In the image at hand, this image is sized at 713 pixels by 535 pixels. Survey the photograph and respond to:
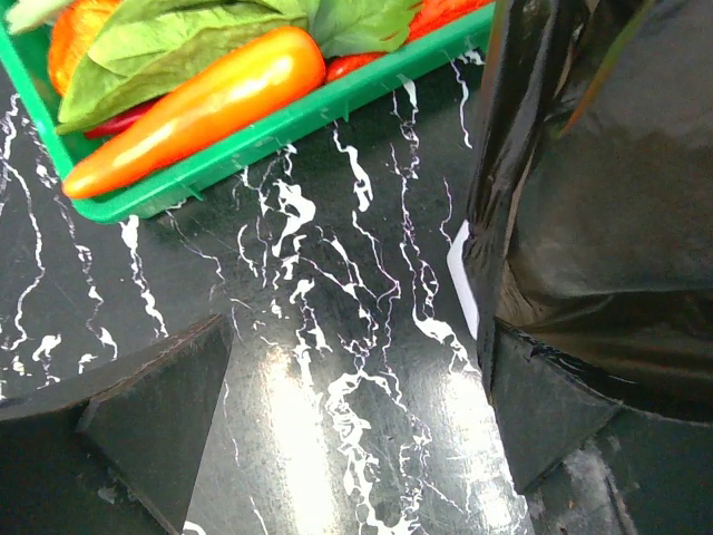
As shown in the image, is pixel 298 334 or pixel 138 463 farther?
pixel 298 334

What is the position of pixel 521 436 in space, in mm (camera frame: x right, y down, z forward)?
(43, 43, 112)

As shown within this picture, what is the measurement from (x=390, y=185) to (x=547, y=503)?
26.8 centimetres

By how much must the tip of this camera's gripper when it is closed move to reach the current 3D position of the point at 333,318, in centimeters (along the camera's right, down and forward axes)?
(-1.6, 1.5, 17.5)

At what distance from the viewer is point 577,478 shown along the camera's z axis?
0.276 ft

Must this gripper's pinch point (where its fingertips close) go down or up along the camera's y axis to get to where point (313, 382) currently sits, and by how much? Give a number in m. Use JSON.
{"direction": "down", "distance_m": 0.062}

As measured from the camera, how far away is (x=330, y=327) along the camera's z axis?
12.72 inches

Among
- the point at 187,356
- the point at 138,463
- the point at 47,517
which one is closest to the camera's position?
the point at 47,517

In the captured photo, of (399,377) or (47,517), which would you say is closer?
(47,517)

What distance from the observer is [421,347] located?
1.062ft

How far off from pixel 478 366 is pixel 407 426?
69 millimetres

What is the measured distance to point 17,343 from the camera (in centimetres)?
31.4

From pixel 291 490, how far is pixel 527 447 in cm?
24.8

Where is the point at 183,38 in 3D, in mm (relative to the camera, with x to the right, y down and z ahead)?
(-109, -145, 268)

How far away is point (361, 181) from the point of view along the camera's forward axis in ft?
1.10

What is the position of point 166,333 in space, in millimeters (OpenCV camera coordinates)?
(-141, 46, 318)

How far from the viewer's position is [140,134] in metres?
0.26

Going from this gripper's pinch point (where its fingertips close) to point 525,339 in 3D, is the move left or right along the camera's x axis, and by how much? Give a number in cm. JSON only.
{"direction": "right", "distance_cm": 4.7}

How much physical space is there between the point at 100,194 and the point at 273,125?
4.49 inches

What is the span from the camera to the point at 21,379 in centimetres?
31.1

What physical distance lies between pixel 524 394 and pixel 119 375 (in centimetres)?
9.5

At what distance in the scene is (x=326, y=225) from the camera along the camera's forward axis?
33.1 centimetres

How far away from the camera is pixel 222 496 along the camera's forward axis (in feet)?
1.01

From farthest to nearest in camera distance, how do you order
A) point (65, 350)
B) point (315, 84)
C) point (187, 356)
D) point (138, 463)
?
point (65, 350) → point (315, 84) → point (187, 356) → point (138, 463)

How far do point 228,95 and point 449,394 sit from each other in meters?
0.25

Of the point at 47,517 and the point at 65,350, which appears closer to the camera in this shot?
the point at 47,517

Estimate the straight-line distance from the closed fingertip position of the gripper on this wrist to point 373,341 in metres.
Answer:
0.18
